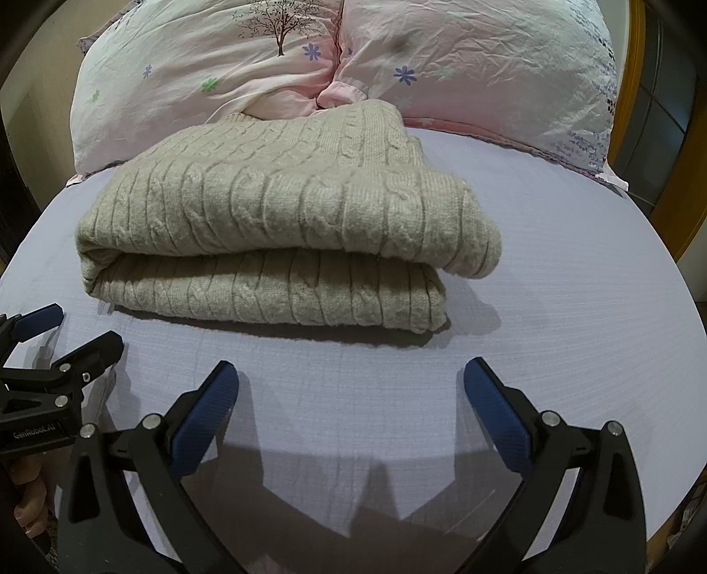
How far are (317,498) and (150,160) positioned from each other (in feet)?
0.644

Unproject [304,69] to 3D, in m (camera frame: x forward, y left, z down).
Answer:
(0.245, 0.054, -0.269)

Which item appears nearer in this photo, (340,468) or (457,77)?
(340,468)

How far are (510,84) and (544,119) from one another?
6.9cm

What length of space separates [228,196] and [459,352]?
135 mm

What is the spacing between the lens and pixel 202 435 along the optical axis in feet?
0.250

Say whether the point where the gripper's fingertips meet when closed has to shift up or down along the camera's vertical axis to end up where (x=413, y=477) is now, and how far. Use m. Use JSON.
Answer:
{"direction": "down", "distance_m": 0.046}

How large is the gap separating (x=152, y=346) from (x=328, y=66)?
0.355 m

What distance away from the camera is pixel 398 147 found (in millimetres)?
138

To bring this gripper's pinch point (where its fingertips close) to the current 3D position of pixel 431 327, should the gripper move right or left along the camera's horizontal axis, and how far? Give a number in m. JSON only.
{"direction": "right", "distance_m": 0.039}

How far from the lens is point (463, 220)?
0.096 metres

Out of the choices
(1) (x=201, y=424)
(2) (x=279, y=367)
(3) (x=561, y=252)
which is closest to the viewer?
(1) (x=201, y=424)

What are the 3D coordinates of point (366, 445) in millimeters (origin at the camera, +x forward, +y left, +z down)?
(109, -8, 69)

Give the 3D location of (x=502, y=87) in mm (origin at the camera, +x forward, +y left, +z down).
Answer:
(208, -175, -235)

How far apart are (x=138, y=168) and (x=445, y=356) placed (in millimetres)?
198

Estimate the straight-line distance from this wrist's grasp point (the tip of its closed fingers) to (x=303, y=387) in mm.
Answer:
25

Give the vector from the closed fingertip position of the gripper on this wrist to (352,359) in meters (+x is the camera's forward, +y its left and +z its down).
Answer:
(0.002, -0.001, -0.004)

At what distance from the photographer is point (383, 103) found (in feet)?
0.519

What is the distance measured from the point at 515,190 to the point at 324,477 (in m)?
0.279

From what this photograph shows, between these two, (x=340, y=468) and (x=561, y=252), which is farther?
(x=561, y=252)

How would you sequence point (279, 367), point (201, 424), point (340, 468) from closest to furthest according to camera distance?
point (201, 424) < point (340, 468) < point (279, 367)

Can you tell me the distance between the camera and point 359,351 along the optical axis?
0.439 ft

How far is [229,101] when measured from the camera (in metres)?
0.243

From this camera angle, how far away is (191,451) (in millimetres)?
66

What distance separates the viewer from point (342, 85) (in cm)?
25.1

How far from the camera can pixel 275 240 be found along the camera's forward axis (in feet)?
0.371

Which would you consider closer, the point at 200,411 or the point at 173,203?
the point at 200,411
